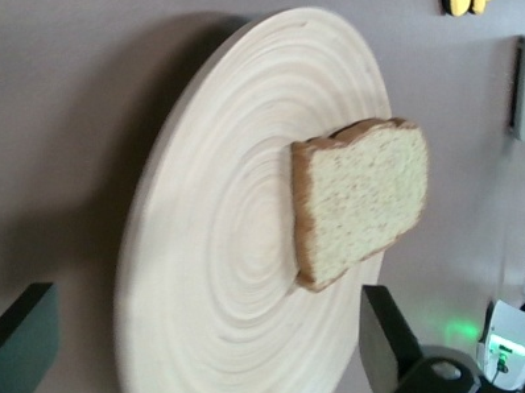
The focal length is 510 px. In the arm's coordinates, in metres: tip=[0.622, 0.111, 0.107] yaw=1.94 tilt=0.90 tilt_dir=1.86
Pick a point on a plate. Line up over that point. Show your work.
Plate: pixel (227, 347)
Where the gripper would land: (35, 241)
Offset right in the picture ≈ 0.115 m
Offset up in the picture ≈ -0.105 m
Picture right, in the arm's axes = (cos(yaw), sin(yaw)) = (cos(1.94), sin(1.94)) = (-0.361, 0.933)
Picture up, in the arm's axes = (-sin(yaw), cos(yaw)) = (-0.933, -0.361)
Move = offset right × picture right + offset up × picture up = 0.115 × (-0.361, 0.933) + (-0.105) × (-0.933, -0.361) = (0.056, 0.145) m
New position = tip + move = (0.622, 0.111) + (0.056, 0.145) = (0.678, 0.256) m
Length of the move = √(0.056² + 0.145²) = 0.155 m
Lined up already (within 0.02 m)? 0.155 ≥ 0.02, so no
